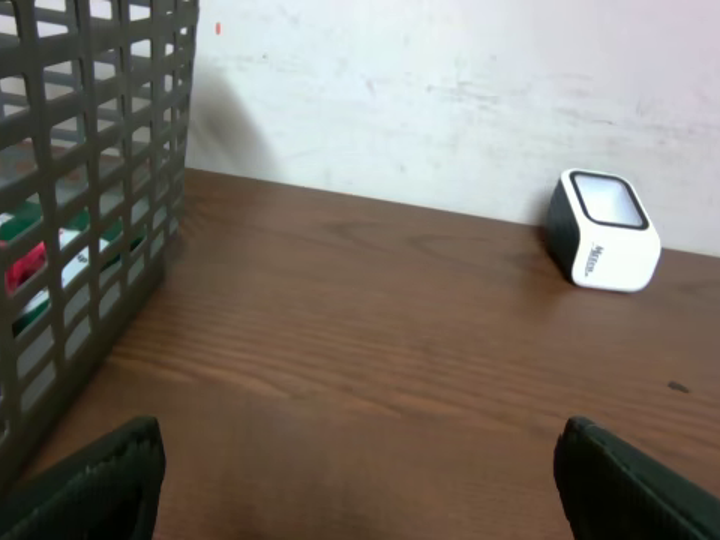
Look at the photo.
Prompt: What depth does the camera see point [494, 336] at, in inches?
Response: 16.0 in

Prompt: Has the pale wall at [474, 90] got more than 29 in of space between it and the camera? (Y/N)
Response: N

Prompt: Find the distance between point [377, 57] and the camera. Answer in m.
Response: 0.534 m

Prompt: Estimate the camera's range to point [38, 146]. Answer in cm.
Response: 19.4 cm

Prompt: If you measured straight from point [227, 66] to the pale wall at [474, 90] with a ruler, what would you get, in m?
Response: 0.281 m

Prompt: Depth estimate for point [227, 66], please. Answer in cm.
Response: 54.9 cm

